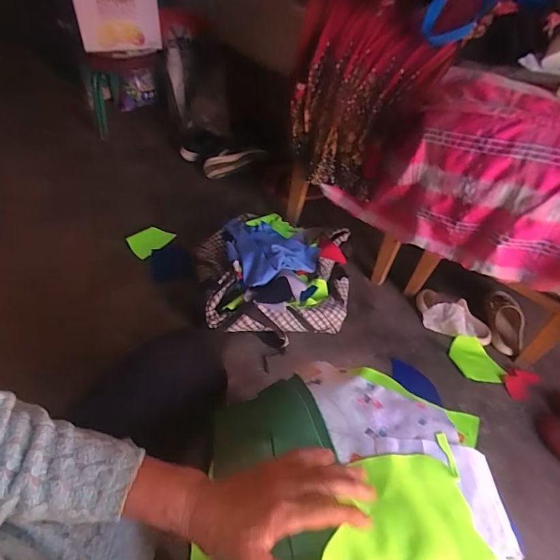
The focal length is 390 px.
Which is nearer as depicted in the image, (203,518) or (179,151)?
(203,518)

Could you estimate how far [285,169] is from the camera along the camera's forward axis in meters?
1.41

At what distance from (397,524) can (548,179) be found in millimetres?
624

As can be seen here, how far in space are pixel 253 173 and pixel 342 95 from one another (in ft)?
1.95

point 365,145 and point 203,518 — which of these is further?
point 365,145

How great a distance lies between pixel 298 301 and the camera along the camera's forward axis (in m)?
1.05

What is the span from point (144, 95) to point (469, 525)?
1.77 metres

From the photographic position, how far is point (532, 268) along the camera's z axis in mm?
795

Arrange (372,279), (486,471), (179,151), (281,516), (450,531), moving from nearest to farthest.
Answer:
(281,516)
(450,531)
(486,471)
(372,279)
(179,151)

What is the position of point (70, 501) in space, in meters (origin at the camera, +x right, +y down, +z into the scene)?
(-0.173, 0.183, 0.323)

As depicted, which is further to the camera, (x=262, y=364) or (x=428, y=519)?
(x=262, y=364)

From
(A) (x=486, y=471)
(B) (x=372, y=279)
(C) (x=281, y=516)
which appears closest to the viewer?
(C) (x=281, y=516)

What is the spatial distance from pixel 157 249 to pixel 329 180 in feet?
1.90

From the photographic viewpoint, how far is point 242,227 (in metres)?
1.20

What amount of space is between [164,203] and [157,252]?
29.3cm

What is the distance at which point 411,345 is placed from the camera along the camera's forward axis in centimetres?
113.0

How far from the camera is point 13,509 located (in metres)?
0.32

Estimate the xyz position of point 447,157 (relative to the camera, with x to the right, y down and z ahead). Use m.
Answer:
(0.332, -0.243, 0.773)

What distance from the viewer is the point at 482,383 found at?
1058mm

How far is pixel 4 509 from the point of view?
31.7 cm

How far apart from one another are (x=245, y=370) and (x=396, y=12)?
2.880ft

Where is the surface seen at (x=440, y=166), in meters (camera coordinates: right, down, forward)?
(0.325, -0.230, 0.794)

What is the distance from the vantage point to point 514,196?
2.398 ft
